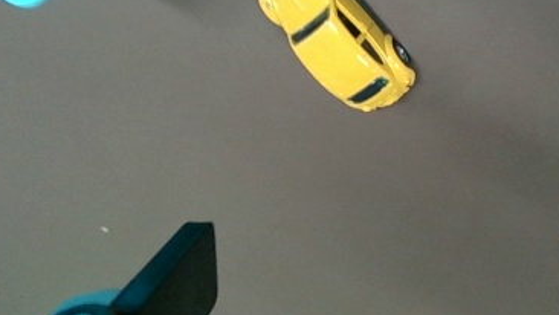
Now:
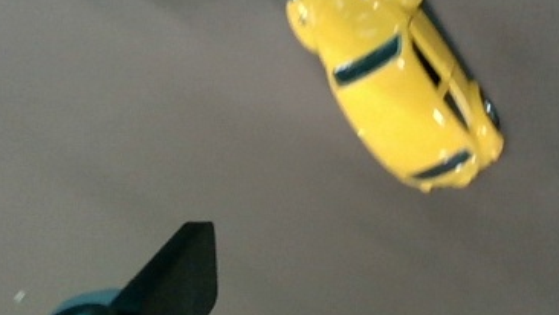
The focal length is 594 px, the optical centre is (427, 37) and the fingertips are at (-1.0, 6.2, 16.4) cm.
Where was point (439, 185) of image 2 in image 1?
[374, 106]
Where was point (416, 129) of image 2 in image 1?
[347, 67]
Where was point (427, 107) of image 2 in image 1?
[352, 52]
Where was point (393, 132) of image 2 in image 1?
[333, 70]
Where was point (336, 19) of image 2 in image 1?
[289, 1]
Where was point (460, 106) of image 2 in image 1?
[376, 50]
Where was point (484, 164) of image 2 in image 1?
[403, 89]
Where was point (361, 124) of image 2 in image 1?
[312, 67]
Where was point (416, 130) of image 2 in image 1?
[347, 68]
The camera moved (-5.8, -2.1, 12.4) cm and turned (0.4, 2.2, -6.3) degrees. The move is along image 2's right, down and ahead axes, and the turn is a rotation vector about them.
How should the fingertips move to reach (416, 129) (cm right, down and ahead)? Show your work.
Match in image 1: (347, 67)
Lens distortion: small
With the camera's turn undone = (347, 67) rotated by (-0.4, -2.2, 6.3) degrees = (321, 61)
Disparity in x = 321 − 416 = -95 px
Pixels from centre = 321 − 427 = -106 px
Depth = (focal length × move right − pixels from centre × move ahead) / disparity = (594 × (-5.8) − (-106) × 12.4) / (-95) = (-3445.2 − (-1314.4)) / (-95) = -2130.8 / (-95) = 22.4 cm
Right of the camera = (x − centre x) × depth / focal length = (416 − 427) × 22.4 / 594 = -0.4 cm
Down from the camera = (y − centre y) × depth / focal length = (129 − 37) × 22.4 / 594 = 3.5 cm
Offset = (right, down, depth) − fingertips = (-0.4, 3.5, 22.4) − (-1.0, 6.2, 16.4) = (0.6, -2.7, 6.0) cm
Would closing now pinch that exact spot? no
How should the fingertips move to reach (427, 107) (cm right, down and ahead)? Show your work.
Match in image 1: (352, 52)
Lens distortion: small
With the camera's turn undone = (352, 52) rotated by (-0.4, -2.2, 6.3) degrees = (327, 47)
Disparity in x = 327 − 427 = -100 px
Pixels from centre = 327 − 427 = -100 px
Depth = (focal length × move right − pixels from centre × move ahead) / disparity = (594 × (-5.8) − (-100) × 12.4) / (-100) = (-3445.2 − (-1240)) / (-100) = -2205.2 / (-100) = 22.1 cm
Right of the camera = (x − centre x) × depth / focal length = (427 − 427) × 22.1 / 594 = 0.0 cm
Down from the camera = (y − centre y) × depth / focal length = (107 − 37) × 22.1 / 594 = 2.6 cm
Offset = (right, down, depth) − fingertips = (0.0, 2.6, 22.1) − (-1.0, 6.2, 16.4) = (1.0, -3.6, 5.7) cm
Would closing now pinch that exact spot? no
